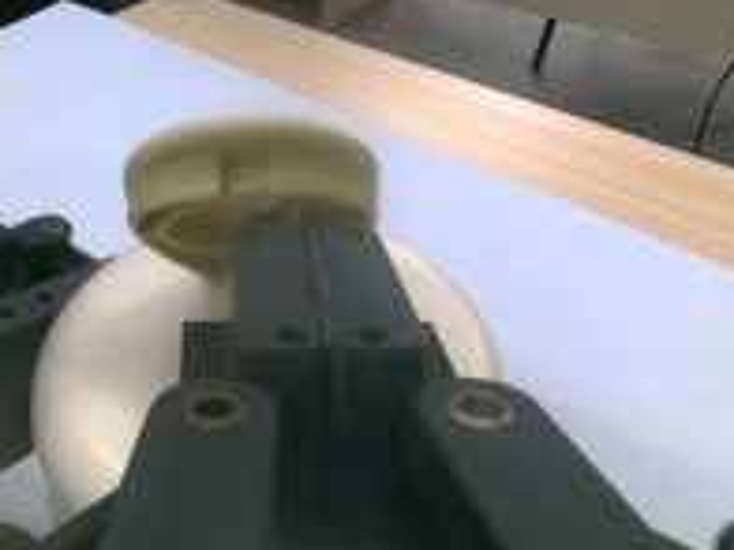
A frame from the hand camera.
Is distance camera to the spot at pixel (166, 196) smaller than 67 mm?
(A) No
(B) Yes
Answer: A
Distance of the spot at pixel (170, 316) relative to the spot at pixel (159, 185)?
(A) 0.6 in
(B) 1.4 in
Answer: B
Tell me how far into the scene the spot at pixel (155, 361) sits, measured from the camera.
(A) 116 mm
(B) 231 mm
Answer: A
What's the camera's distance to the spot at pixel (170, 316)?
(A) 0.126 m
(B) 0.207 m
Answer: A
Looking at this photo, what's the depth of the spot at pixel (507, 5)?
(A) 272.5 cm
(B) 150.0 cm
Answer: B
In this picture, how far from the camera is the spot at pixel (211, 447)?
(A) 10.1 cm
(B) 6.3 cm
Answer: B
